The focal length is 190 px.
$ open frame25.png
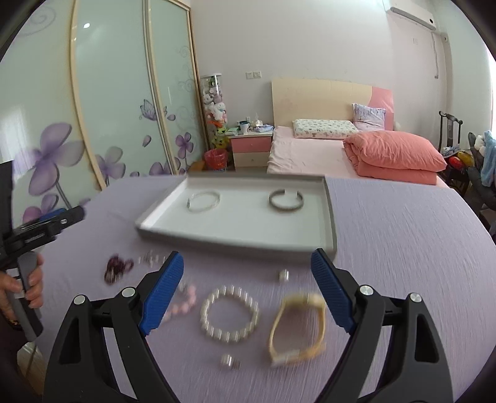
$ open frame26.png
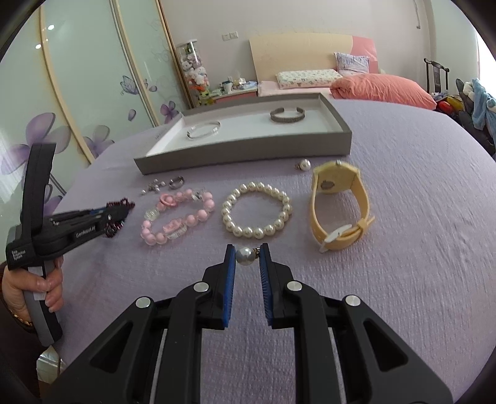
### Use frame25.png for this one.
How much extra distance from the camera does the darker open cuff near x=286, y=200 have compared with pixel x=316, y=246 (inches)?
4.0

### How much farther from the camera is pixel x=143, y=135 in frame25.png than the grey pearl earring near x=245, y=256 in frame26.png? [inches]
45.6

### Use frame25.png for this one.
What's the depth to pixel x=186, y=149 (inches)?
74.8

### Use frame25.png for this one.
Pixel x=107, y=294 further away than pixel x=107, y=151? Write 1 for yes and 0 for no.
0

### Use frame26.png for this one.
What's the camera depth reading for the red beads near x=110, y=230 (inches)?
7.7

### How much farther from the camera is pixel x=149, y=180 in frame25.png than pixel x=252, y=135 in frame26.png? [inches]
9.1

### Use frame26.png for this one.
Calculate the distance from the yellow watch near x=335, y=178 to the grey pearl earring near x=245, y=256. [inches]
4.3

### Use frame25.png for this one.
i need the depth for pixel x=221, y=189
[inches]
16.6

